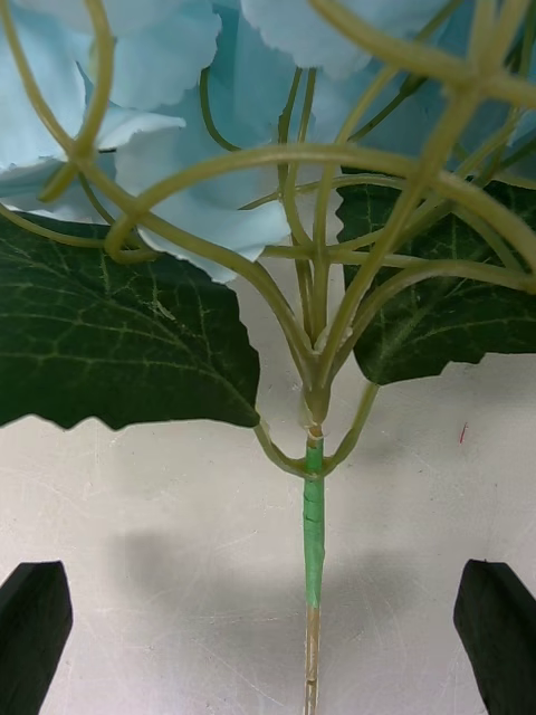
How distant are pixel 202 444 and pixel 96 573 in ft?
0.179

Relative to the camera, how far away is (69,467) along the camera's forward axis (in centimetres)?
12.4

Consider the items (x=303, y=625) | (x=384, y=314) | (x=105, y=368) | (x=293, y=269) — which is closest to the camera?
(x=105, y=368)

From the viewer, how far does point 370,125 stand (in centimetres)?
9.6

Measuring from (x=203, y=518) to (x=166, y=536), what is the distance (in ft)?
0.042

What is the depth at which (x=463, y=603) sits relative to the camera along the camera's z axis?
100 mm

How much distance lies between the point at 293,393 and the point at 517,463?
0.062 meters

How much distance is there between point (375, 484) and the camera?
0.119 m

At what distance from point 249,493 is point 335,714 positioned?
0.262 feet

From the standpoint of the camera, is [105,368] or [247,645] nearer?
[105,368]

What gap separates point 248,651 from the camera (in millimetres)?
133

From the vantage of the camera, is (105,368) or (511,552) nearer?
(105,368)

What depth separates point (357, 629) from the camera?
0.423 ft

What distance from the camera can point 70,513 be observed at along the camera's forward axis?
0.127 metres

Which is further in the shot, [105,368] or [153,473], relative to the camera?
[153,473]

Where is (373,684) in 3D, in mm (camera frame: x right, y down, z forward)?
(33, 100, 133)

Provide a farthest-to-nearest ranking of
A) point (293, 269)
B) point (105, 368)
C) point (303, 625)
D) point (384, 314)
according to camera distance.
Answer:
point (303, 625) → point (293, 269) → point (384, 314) → point (105, 368)

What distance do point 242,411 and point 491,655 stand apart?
7.4 centimetres

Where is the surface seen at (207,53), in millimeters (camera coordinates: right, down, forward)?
(-9, -49, 69)

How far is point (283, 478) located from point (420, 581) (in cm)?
5.0

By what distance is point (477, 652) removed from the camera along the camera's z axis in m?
0.094

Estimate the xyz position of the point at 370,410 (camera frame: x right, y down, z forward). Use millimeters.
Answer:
(27, 14, 115)

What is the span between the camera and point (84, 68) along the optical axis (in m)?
0.064
